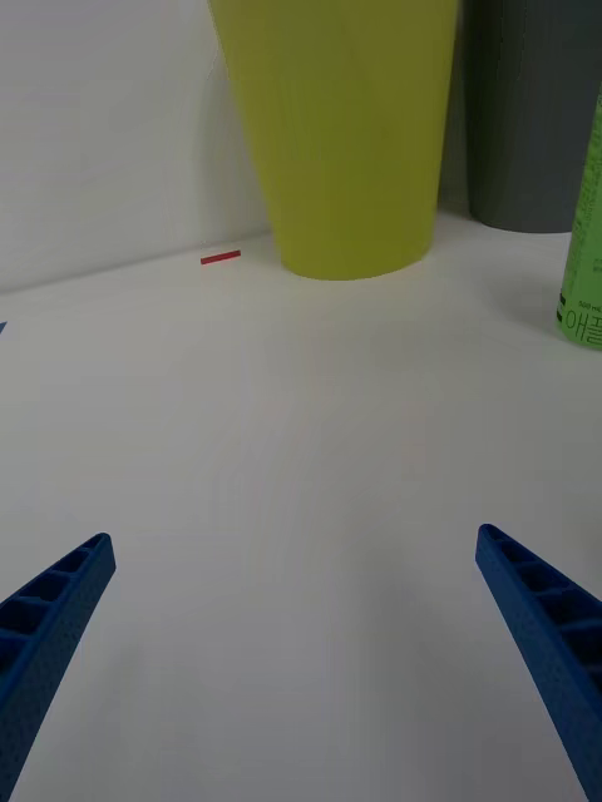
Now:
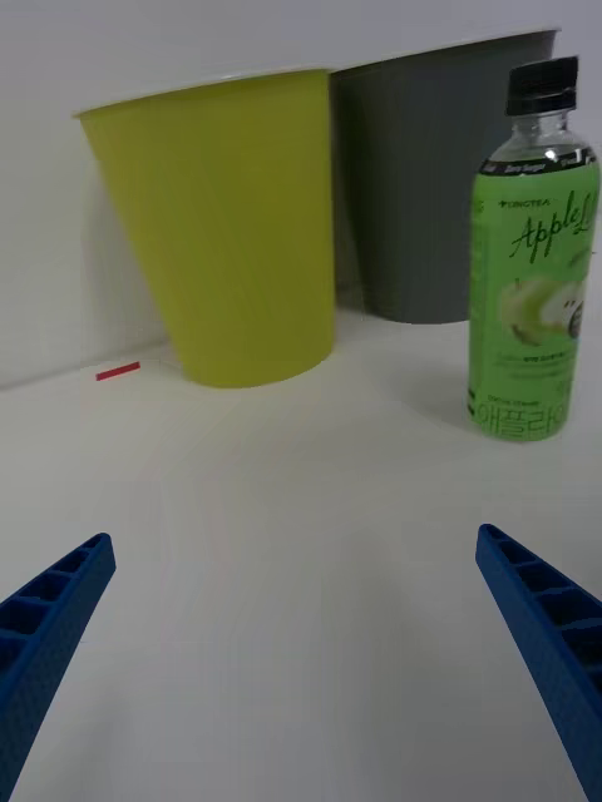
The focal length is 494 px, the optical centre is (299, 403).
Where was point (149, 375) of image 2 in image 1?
[248, 262]
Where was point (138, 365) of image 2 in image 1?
[239, 253]
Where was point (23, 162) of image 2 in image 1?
[151, 39]
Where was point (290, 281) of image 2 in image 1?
[396, 174]
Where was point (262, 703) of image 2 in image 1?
[330, 518]
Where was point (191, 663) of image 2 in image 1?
[274, 485]
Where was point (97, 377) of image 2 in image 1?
[201, 261]
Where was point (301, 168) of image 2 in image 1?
[423, 51]
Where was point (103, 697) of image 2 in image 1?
[205, 498]
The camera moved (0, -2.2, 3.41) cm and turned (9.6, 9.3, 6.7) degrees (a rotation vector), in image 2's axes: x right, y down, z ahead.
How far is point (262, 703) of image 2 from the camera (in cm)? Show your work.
Same point in image 1: (330, 518)
Lens distortion: small
Without the rotation = (330, 518) rotated by (-9.6, -9.3, -6.7) degrees = (268, 610)
Disparity in y = 610 − 703 = -93 px
Pixels from centre = 610 − 403 = 207 px
Depth = (focal length × move down − pixels from centre × move ahead) / disparity = (494 × (-2.2) − 207 × 3.41) / (-93) = (-1086.8 − 705.87) / (-93) = -1792.67 / (-93) = 19.3 cm
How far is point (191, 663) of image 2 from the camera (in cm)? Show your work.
Same point in image 1: (274, 485)
Lens distortion: small
Without the rotation = (274, 485) rotated by (-9.6, -9.3, -6.7) degrees = (205, 583)
Disparity in y = 583 − 663 = -80 px
Pixels from centre = 583 − 403 = 180 px
Depth = (focal length × move down − pixels from centre × move ahead) / disparity = (494 × (-2.2) − 180 × 3.41) / (-80) = (-1086.8 − 613.8) / (-80) = -1700.6 / (-80) = 21.3 cm
